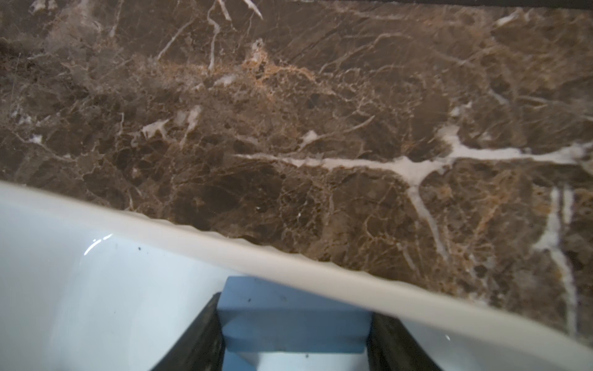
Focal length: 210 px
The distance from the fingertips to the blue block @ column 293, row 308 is 0.022 m.
